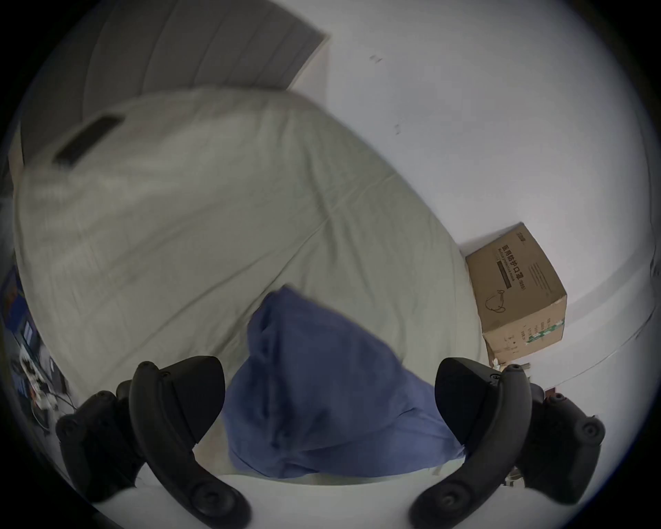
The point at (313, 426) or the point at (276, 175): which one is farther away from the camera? the point at (276, 175)
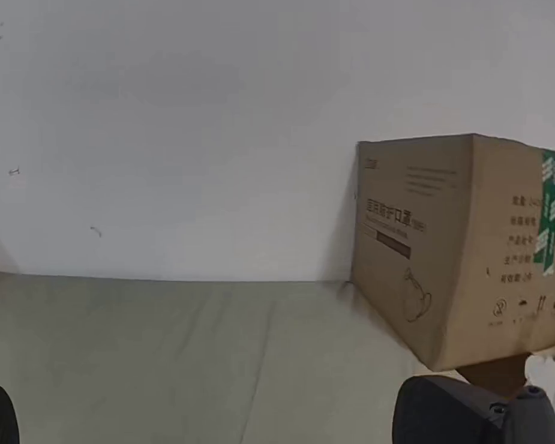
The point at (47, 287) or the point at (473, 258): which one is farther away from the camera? the point at (47, 287)
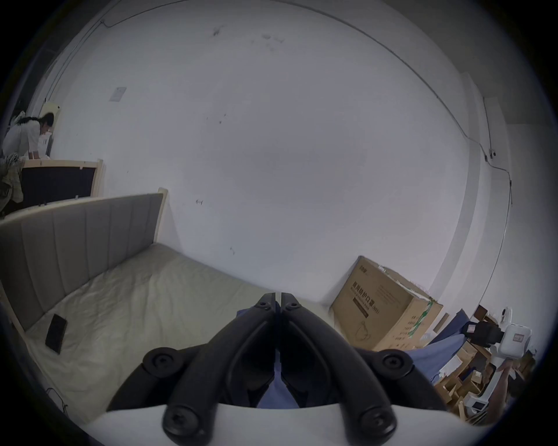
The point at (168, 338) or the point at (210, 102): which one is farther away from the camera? the point at (210, 102)
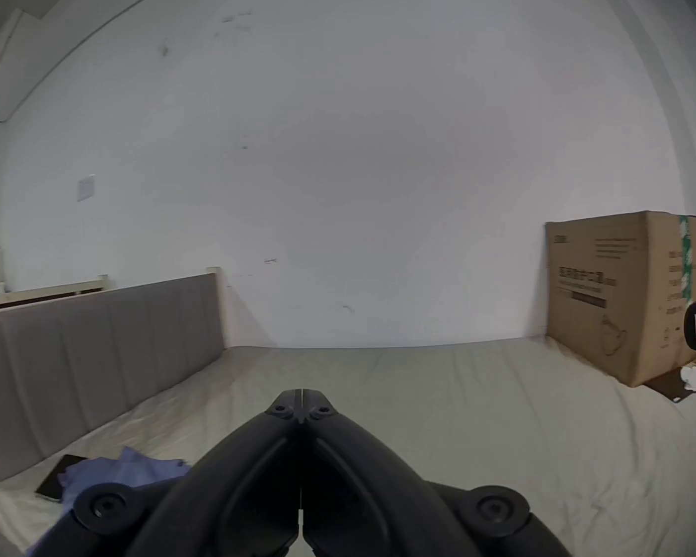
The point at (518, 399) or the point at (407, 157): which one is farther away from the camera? the point at (407, 157)
